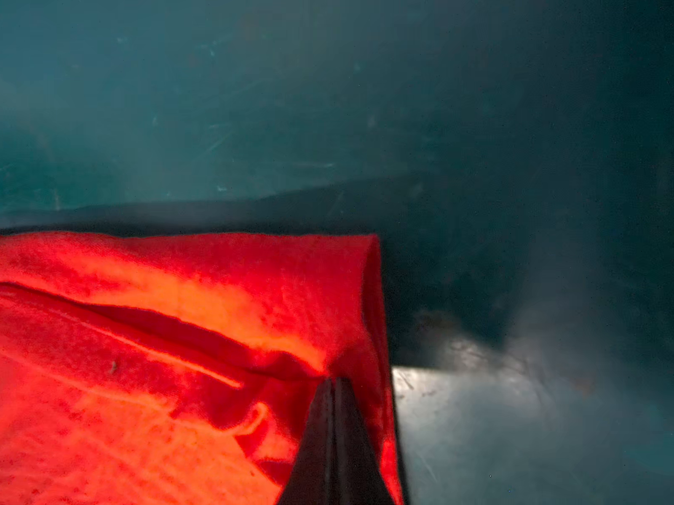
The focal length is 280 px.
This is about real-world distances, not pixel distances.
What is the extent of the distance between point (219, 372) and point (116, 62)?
112 mm

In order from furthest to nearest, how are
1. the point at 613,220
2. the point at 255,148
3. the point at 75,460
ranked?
the point at 75,460 > the point at 255,148 > the point at 613,220

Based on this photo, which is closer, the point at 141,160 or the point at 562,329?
the point at 562,329

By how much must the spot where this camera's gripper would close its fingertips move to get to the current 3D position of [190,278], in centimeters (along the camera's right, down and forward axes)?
(-4.9, -3.7, 0.5)

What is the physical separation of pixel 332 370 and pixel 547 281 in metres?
0.066

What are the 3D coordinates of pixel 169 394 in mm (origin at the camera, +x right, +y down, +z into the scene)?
(-71, 56, 121)

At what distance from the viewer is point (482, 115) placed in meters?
0.068

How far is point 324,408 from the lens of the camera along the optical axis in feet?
0.261

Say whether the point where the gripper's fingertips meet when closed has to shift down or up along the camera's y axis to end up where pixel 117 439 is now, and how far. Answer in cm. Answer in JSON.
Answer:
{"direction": "down", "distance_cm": 4.8}

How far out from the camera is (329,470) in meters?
0.064

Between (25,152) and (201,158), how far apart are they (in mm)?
100

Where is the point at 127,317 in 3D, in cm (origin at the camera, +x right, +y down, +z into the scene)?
(-9.2, 2.6, 12.2)

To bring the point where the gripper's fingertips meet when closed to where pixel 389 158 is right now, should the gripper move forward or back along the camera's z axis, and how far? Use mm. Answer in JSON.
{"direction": "back", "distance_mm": 19}

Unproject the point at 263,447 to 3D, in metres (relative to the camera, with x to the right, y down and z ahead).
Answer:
(-0.029, 0.072, 0.115)

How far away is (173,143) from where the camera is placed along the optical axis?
0.097 meters

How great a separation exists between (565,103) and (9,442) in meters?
0.337

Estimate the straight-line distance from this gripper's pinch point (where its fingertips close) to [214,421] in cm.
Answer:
5.1

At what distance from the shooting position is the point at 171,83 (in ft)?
0.294

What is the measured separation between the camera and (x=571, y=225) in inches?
2.76

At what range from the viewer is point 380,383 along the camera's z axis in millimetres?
93

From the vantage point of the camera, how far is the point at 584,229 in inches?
2.75

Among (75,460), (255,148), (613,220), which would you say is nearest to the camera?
(613,220)

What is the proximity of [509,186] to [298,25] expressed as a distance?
0.223 feet

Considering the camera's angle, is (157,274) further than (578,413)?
Yes

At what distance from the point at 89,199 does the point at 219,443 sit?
4.49 inches

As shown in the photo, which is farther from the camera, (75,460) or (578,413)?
(75,460)

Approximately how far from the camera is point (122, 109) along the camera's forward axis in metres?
0.099
